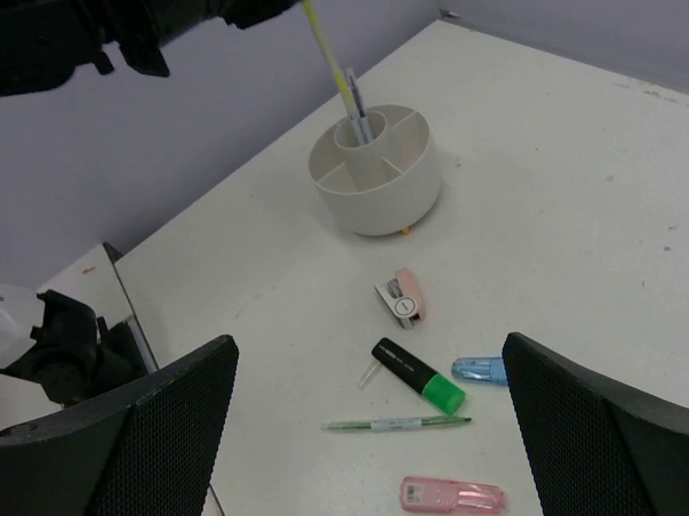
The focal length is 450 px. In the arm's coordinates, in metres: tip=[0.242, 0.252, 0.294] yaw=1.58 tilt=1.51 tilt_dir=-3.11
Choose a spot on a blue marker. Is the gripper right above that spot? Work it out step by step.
Blue marker: pixel (475, 370)
Spot straight below the gripper: (478, 493)
Offset right in the image ≈ 0.012 m
Offset up in the image ≈ 0.104 m
Image right, in the arm's axes = (cos(yaw), sin(yaw)) = (cos(1.58), sin(1.58)) = (-0.009, 1.000)
Image up, in the arm's axes = (-sin(yaw), cos(yaw)) = (-1.000, -0.009)
Move = offset right × image right + offset up × image up = 0.012 × (-0.009, 1.000) + 0.104 × (-1.000, -0.009) = (-0.104, 0.011) m
New position = tip + move = (0.242, 0.252) + (-0.104, 0.011) = (0.138, 0.263) m
Length of the move = √((-0.104)² + 0.011²) = 0.105 m
Lined up (within 0.02 m)? 0.105 ≥ 0.02, so no
